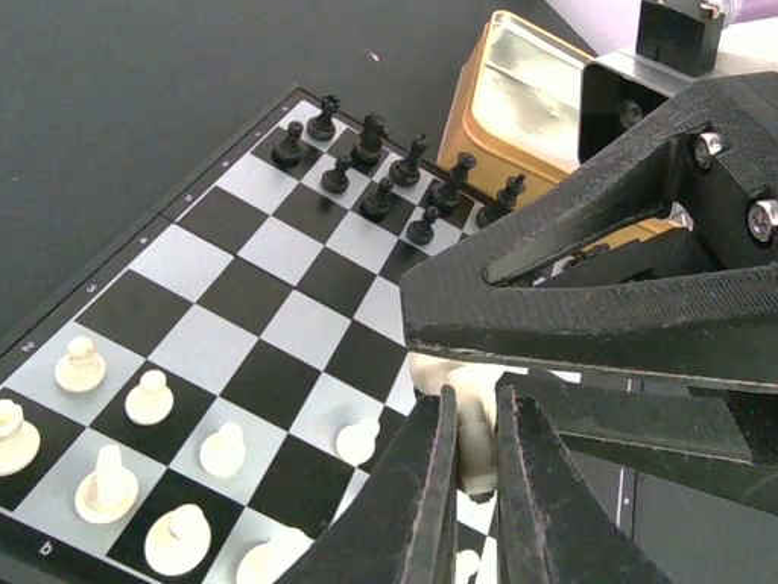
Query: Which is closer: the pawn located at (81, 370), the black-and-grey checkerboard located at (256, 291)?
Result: the pawn
